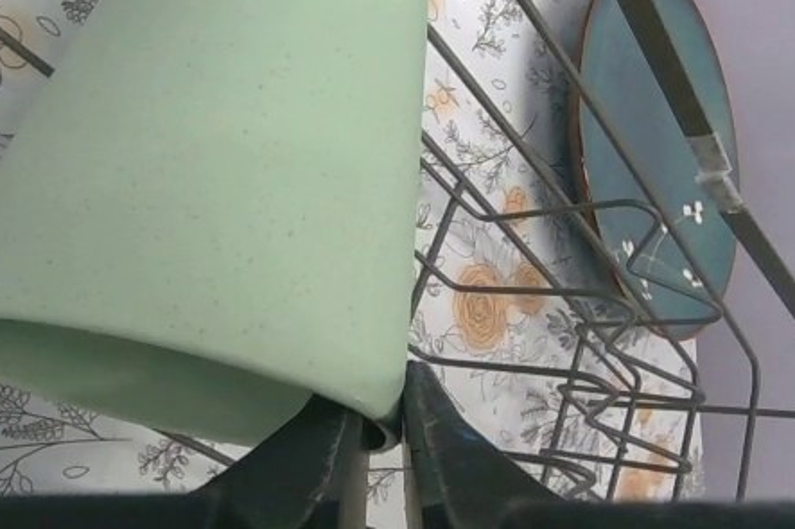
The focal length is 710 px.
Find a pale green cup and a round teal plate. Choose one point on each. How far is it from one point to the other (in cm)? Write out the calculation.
Pale green cup: at (180, 257), depth ≈ 9.6 cm
Round teal plate: at (618, 78), depth ≈ 39.5 cm
Gap across the image ≈ 19.5 cm
Depth gap = 39.5 - 9.6 = 29.9 cm
Total distance = sqrt(gap across the image^2 + depth gap^2) = sqrt(19.5^2 + 29.9^2) = 35.7 cm
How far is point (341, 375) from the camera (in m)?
0.102
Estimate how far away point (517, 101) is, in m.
0.341
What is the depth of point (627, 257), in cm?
39.2
